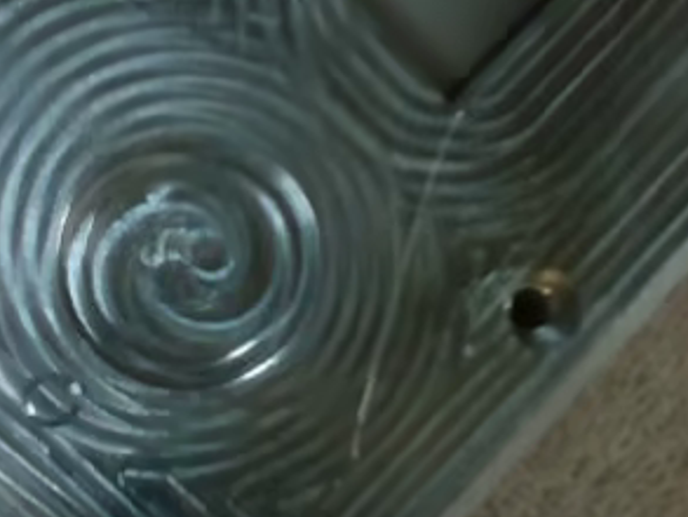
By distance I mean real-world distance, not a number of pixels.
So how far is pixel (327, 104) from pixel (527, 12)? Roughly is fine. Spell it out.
three centimetres
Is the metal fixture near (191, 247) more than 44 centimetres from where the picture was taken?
nope
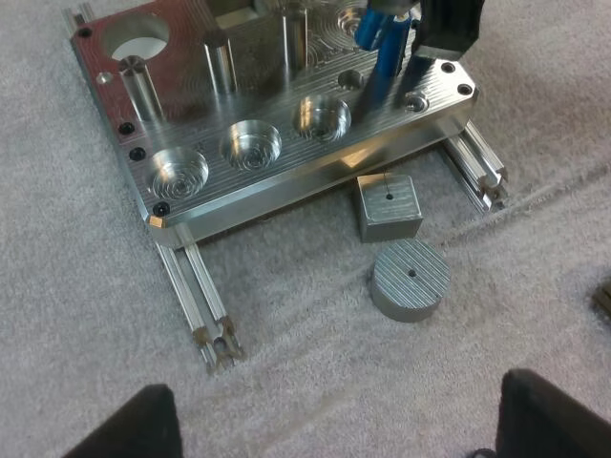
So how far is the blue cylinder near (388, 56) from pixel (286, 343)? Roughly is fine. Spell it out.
twenty-one centimetres
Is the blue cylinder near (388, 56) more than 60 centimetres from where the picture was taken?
nope
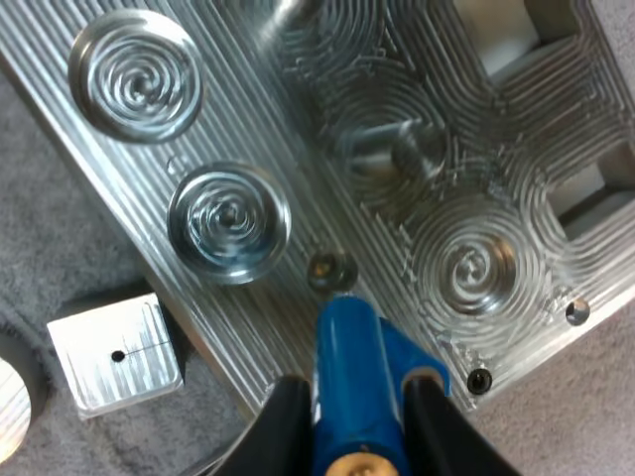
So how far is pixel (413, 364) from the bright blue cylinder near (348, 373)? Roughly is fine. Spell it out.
six centimetres
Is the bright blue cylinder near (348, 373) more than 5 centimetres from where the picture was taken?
yep
